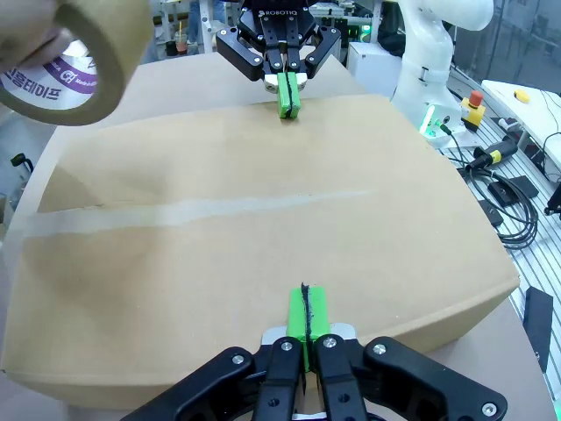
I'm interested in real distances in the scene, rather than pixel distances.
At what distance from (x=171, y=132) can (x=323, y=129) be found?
0.137 metres

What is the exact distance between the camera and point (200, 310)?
161mm

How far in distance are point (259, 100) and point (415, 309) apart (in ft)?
1.474

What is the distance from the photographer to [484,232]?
19.2 cm

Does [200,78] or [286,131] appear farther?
[200,78]

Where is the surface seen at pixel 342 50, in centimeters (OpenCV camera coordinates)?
(43.5, -109.4, 191.8)

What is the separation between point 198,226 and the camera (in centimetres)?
19.9

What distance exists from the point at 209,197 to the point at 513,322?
12.55 inches

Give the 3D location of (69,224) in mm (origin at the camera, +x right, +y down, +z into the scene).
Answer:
(-154, 9, 200)

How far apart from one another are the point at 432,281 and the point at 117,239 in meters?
0.200

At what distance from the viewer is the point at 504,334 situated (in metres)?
0.243

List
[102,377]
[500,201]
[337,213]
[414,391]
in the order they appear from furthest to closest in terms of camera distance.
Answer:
[500,201] > [337,213] > [102,377] > [414,391]

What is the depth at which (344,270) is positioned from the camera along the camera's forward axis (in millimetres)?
176

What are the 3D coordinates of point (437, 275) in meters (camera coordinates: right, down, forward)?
(0.096, 0.038, 0.172)

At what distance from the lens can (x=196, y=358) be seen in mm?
144

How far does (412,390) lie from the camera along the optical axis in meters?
0.079

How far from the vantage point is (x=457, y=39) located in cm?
287.9

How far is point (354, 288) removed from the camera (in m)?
0.168

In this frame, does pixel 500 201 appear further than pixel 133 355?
Yes

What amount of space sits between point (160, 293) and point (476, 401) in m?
0.159

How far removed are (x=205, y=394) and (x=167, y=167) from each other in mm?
194

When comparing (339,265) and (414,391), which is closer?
(414,391)

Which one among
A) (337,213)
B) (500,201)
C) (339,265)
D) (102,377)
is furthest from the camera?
(500,201)
